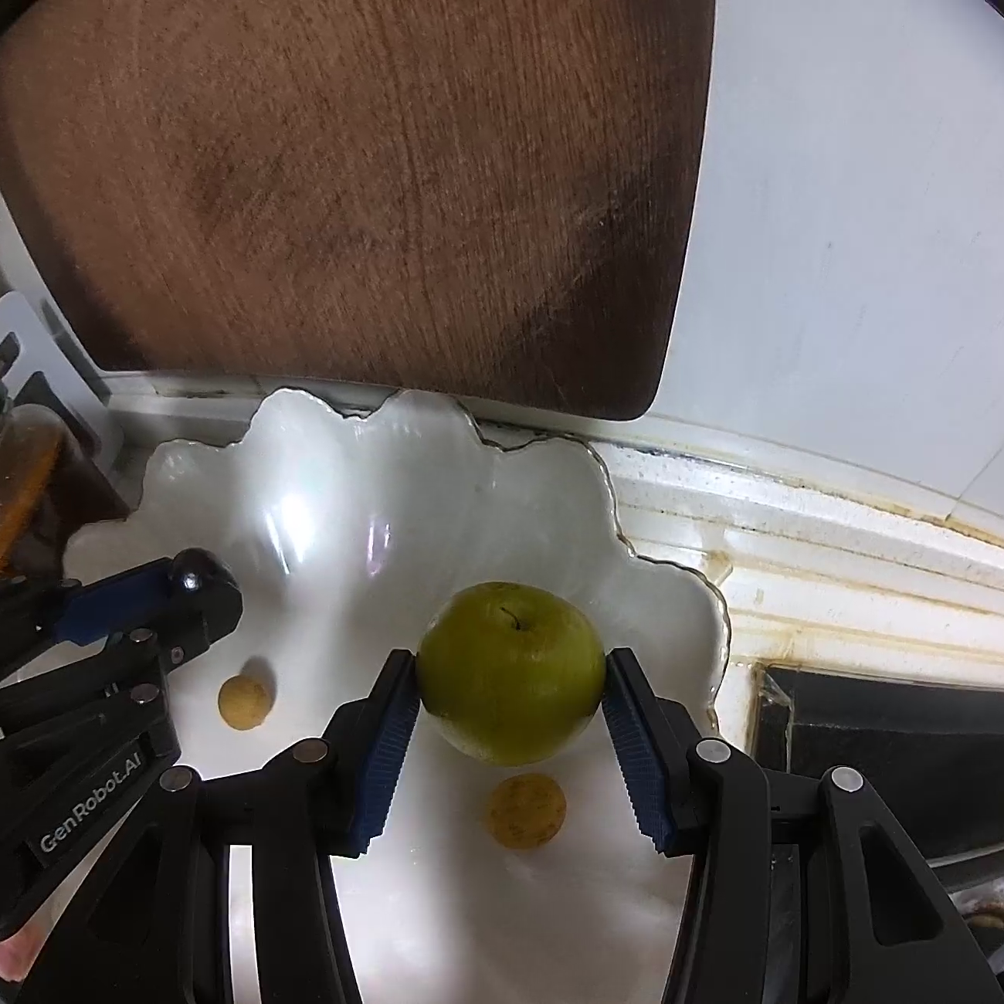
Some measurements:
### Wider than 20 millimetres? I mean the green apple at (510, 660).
Yes.

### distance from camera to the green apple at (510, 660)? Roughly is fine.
0.10 metres.

